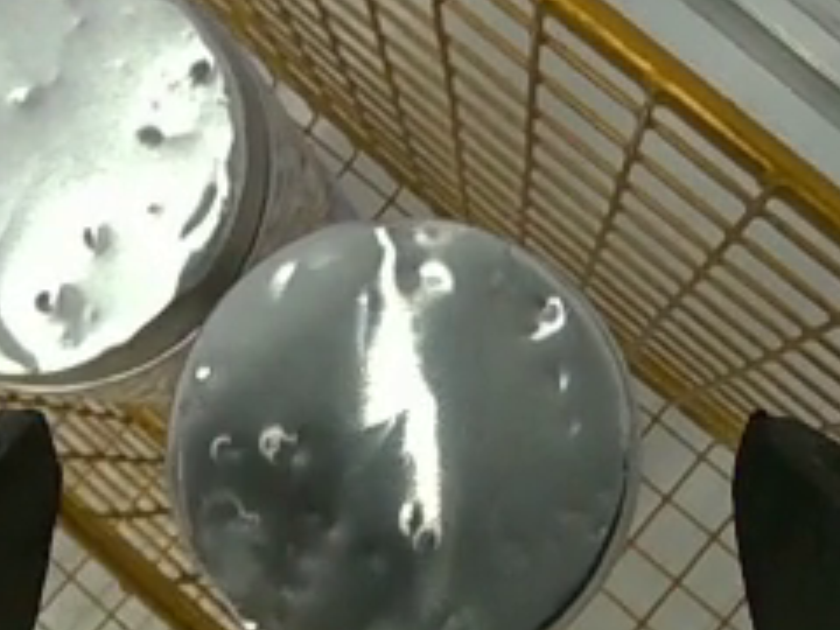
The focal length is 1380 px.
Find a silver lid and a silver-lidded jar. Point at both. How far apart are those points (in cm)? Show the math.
Silver lid: at (404, 411), depth: about 16.2 cm
Silver-lidded jar: at (61, 166), depth: about 17.2 cm
Gap in the image plane: about 5.2 cm
Depth gap = 17.2 - 16.2 = 1.0 cm
Distance = sqrt(gap in the image plane^2 + depth gap^2) = sqrt(5.2^2 + 1.0^2) = 5.3 cm
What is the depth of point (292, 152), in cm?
18.8
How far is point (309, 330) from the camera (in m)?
0.166
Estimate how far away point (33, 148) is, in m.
0.173
